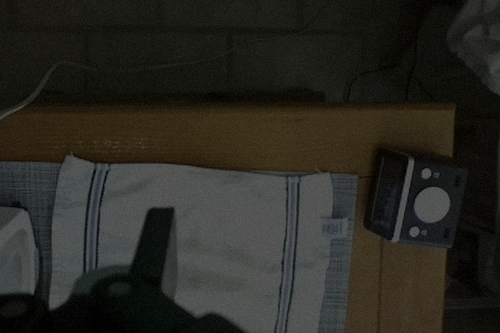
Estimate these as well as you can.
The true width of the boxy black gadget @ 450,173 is 4.0 inches.
